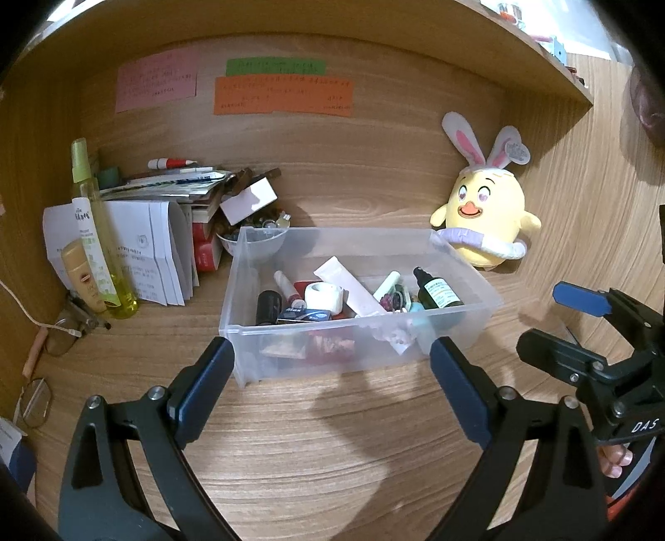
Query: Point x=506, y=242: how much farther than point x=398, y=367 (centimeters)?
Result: About 8.8cm further away.
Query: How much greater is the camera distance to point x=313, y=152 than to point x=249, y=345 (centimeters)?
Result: That's about 19.8cm.
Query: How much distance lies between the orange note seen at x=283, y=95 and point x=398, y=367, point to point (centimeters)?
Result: I get 38.6cm.
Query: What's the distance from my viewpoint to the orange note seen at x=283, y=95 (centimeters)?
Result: Looks like 30.8cm.
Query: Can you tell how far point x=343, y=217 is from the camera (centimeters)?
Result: 44.1cm from the camera.
